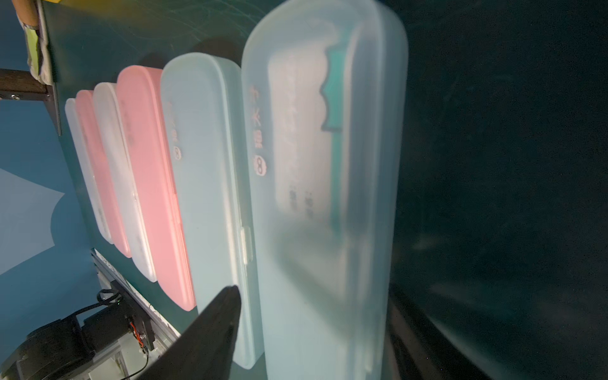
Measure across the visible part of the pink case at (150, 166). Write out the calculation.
Actual size ~ 20.8 cm
Edges: (136, 65), (170, 297)
Size in the image = sqrt((170 - 136)**2 + (297 - 65)**2) = 234 px
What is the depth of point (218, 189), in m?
0.14
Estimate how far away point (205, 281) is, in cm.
17.3
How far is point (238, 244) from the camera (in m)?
0.14
